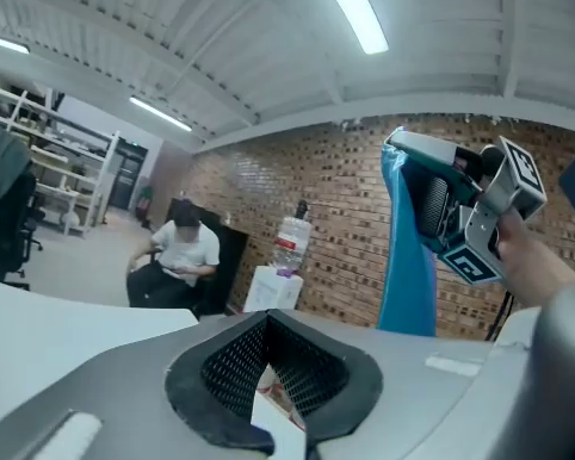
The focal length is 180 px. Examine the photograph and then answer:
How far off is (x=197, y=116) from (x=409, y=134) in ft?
12.711

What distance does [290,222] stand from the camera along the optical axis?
1.414m

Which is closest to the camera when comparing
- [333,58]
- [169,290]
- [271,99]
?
[169,290]

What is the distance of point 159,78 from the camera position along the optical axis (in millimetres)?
1791

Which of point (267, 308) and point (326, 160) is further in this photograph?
point (326, 160)

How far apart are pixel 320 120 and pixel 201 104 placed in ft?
7.039

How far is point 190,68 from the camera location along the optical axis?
5.254 ft

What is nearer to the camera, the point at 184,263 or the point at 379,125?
the point at 184,263

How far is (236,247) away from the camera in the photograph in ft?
6.361

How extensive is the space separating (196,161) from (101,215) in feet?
8.318

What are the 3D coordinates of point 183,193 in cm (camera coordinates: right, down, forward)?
(-229.1, -79.0, 351.0)

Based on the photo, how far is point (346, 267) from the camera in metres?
1.393

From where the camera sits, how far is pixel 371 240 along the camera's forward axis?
133.0cm

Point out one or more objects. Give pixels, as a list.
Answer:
- bag (407, 255)

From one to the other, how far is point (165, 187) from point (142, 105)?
9.506 feet

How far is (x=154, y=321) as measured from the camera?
1.479ft

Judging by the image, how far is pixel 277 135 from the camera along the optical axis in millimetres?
2177

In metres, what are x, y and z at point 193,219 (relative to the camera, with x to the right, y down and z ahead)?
(-0.643, -0.064, 1.138)
